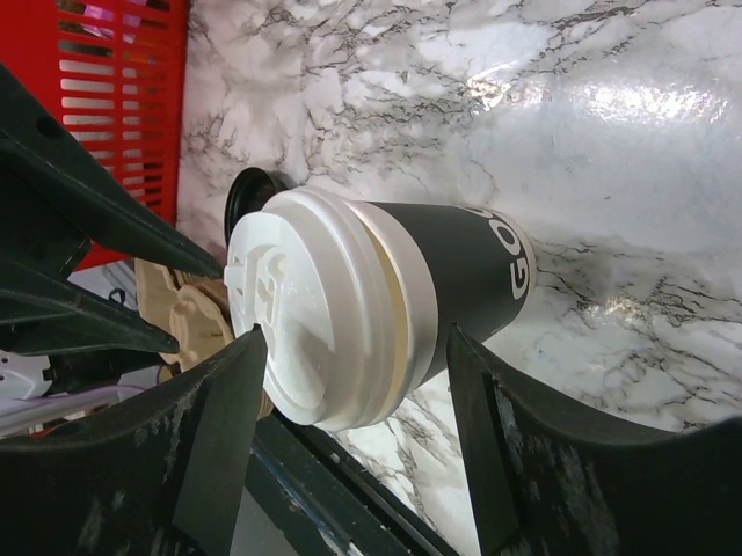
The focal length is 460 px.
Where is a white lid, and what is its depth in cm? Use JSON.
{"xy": [305, 278], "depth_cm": 13.6}
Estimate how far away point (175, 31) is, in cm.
42.9
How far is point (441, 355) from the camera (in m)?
0.16
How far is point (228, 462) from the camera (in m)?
0.11
